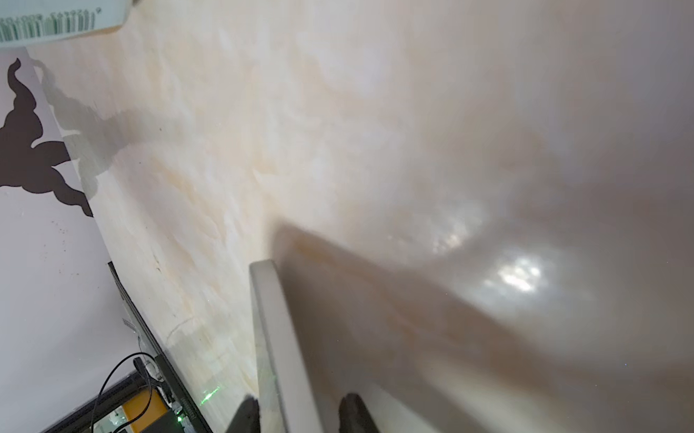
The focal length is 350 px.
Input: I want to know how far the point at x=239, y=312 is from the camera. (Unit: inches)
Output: 6.3
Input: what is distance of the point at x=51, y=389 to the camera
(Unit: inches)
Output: 23.6
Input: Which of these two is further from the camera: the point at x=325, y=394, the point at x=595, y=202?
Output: point at x=325, y=394
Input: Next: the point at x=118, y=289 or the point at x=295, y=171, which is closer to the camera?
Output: point at x=295, y=171
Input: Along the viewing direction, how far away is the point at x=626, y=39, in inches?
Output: 1.6
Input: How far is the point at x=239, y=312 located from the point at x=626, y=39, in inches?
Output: 6.1
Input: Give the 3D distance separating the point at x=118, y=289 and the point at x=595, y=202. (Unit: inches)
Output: 29.3
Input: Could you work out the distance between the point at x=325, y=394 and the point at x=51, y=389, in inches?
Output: 30.3
